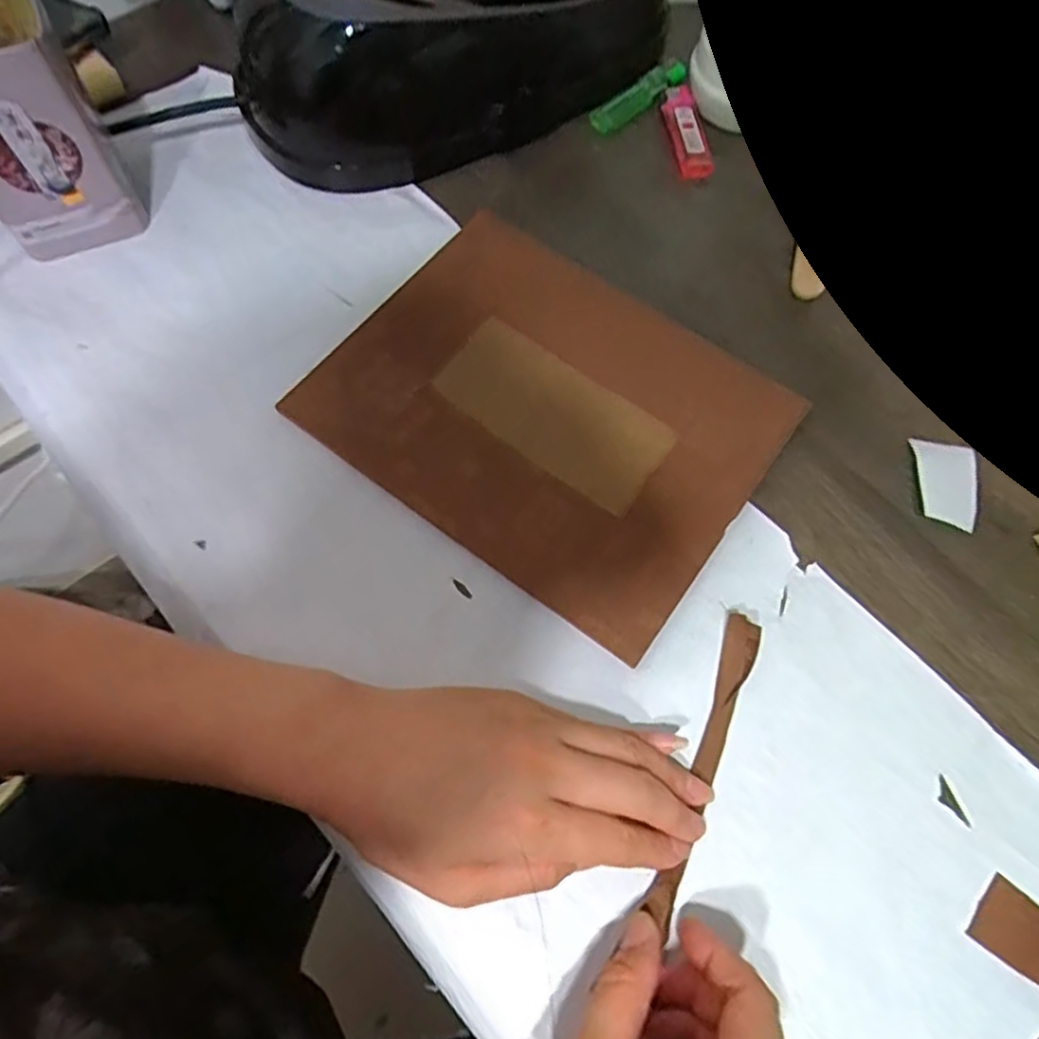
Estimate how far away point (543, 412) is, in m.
0.378
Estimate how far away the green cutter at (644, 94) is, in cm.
47.8
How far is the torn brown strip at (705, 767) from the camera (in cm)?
31.2
